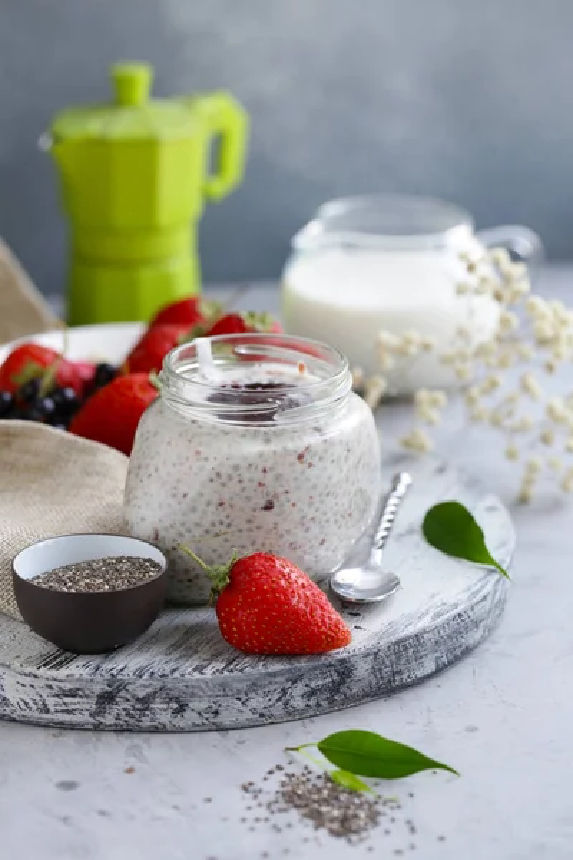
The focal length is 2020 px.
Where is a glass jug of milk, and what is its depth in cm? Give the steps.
Location: (394, 281)
Opposite edges: (282, 287), (540, 258)
Span in pixels = sqrt((540 - 282)^2 + (287 - 258)^2) = 260 px
True span ≈ 12.4 cm
Depth = focal length * true span / span in pixels = 2020 * 12.4 / 260 = 96.3 cm
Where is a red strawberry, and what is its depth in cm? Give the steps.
Location: (272, 607)
Opposite edges: (182, 548), (348, 642)
Span in pixels = sqrt((348 - 182)^2 + (642 - 548)^2) = 191 px
True span ≈ 6.5 cm
Depth = focal length * true span / span in pixels = 2020 * 6.5 / 191 = 68.7 cm
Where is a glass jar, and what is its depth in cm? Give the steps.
Location: (254, 457)
Opposite edges: (133, 535), (351, 392)
Span in pixels = sqrt((351 - 133)^2 + (535 - 392)^2) = 261 px
True span ≈ 9.3 cm
Depth = focal length * true span / span in pixels = 2020 * 9.3 / 261 = 72.0 cm
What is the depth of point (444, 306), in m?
0.951
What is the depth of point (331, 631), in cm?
68.7
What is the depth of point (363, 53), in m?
1.190
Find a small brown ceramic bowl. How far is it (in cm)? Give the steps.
Location: (86, 607)
Opposite edges: (15, 586), (164, 601)
Span in pixels = sqrt((164 - 15)^2 + (601 - 586)^2) = 150 px
True span ≈ 5.1 cm
Depth = focal length * true span / span in pixels = 2020 * 5.1 / 150 = 68.7 cm
